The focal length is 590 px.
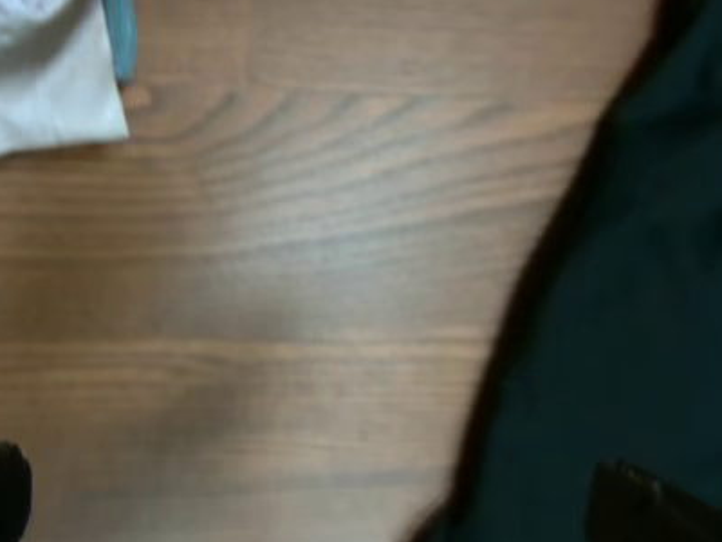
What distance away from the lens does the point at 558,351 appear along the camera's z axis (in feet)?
1.039

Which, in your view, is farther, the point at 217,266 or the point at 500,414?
the point at 500,414

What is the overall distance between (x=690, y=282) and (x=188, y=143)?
27.9 cm

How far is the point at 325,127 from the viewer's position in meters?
0.294

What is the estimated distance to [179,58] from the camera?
0.276m

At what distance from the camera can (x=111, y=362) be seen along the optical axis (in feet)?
0.899

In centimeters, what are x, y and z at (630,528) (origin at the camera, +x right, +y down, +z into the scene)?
(3.8, 3.7, 8.6)

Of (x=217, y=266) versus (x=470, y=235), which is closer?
(x=217, y=266)

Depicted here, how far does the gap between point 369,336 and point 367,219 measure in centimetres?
6.0

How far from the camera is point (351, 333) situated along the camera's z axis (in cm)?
30.0

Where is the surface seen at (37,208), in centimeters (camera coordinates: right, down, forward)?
(-15.3, -2.9, 26.4)

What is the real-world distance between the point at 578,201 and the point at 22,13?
0.275 m

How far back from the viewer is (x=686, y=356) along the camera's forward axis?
34.0cm

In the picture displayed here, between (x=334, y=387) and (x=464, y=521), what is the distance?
0.095m

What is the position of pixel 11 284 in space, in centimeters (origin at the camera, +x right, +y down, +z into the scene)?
(-16.5, 0.6, 26.3)

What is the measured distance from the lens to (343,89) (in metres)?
0.295

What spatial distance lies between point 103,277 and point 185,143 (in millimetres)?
75

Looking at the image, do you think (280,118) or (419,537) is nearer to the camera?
(280,118)

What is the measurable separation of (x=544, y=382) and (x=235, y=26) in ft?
0.784

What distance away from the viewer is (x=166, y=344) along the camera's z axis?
28.0 cm

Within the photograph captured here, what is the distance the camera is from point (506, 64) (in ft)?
1.032
